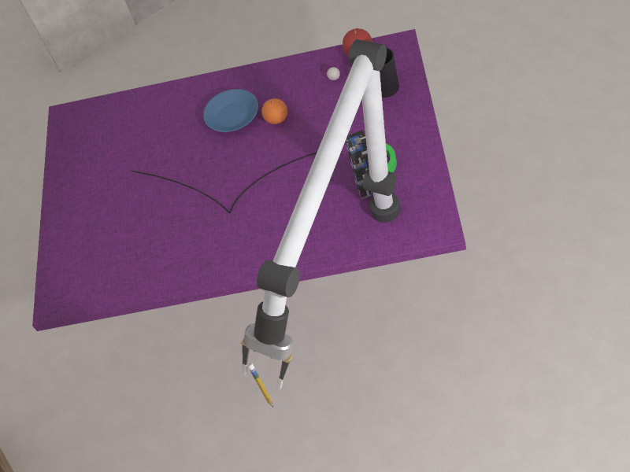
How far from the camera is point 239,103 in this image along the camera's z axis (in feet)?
8.270

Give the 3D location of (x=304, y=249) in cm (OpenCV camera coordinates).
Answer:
(-2.4, 3.1, 223.0)

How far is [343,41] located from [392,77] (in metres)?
0.192

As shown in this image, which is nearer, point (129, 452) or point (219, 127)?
point (219, 127)

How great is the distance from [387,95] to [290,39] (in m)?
1.358

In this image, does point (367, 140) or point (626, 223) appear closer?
point (367, 140)

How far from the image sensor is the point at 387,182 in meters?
2.124

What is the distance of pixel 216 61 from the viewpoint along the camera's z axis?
12.197ft

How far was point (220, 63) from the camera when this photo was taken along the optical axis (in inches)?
146.02

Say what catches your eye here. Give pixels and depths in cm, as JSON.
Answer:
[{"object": "box", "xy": [358, 160], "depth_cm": 216.8}]

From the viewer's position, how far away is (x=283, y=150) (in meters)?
2.409

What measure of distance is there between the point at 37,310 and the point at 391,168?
2.894ft

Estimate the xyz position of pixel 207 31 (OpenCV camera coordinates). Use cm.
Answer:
(-41.7, -79.5, 382.3)

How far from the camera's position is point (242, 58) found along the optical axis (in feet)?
12.143

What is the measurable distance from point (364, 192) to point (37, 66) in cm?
210.8

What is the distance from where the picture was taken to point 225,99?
8.290 feet

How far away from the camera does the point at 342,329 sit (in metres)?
2.963

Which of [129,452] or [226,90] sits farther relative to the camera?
[129,452]
